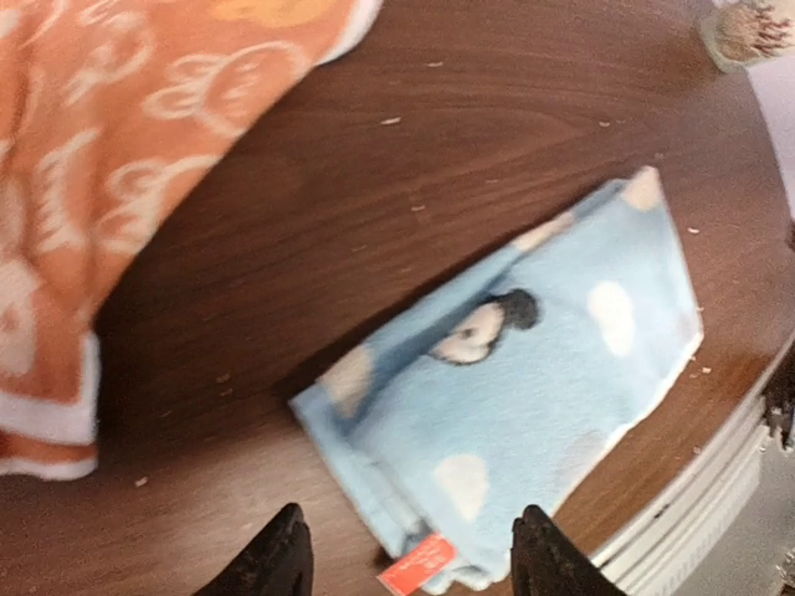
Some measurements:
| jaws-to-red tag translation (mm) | right: 11, then down: 81, then forward: 44 |
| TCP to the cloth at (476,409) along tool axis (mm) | 79 |
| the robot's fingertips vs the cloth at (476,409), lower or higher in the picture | lower |
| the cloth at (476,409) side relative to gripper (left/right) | right |
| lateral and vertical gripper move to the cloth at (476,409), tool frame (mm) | right: 27, then down: 24 |
